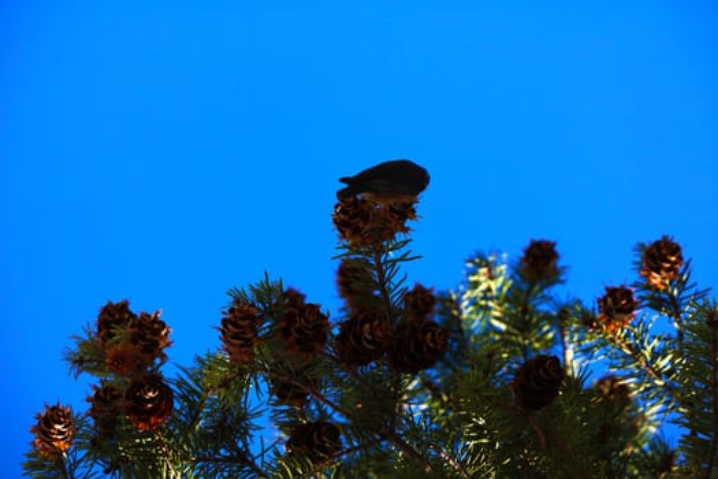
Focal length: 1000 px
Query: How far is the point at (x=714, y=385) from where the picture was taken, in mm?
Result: That's 985 millimetres.
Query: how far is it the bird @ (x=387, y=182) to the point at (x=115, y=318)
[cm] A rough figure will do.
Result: It's about 37 centimetres.
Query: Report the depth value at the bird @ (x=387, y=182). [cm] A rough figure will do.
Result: Depth: 102 centimetres.
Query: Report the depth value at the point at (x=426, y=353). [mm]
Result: The camera is 964 millimetres from the point at (x=426, y=353).
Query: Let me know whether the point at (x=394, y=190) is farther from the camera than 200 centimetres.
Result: No
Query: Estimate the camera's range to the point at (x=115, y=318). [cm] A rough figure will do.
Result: 116 centimetres, roughly.
